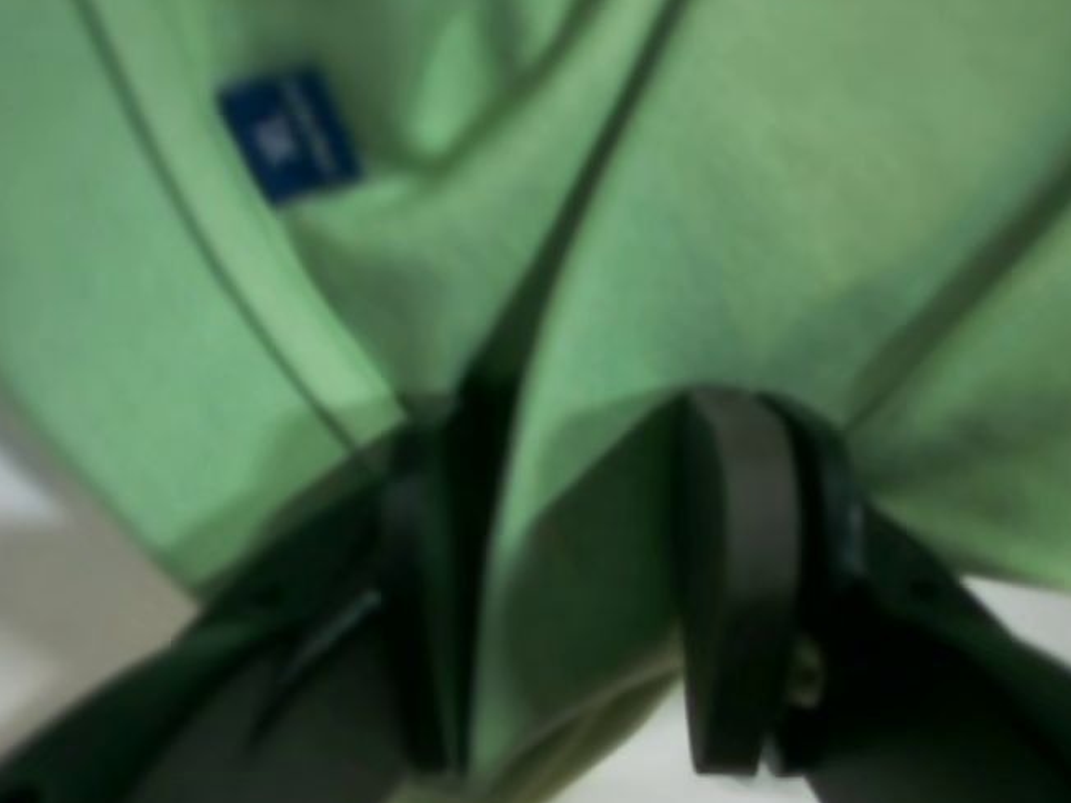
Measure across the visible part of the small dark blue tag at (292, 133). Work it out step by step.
Physical size ~ 1.3 cm
Edge pixels: (243, 156), (337, 113)
Size in pixels = sqrt((337 - 243)**2 + (156 - 113)**2) = 103 px
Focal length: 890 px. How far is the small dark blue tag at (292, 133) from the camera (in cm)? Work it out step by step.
Depth = focal length * physical size / size in pixels = 890 * 1.3 / 103 = 11.2 cm
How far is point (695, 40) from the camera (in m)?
0.115
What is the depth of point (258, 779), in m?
0.072
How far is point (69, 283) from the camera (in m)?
0.100
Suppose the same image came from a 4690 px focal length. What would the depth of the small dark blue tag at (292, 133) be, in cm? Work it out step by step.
Depth = focal length * physical size / size in pixels = 4690 * 1.3 / 103 = 59.2 cm
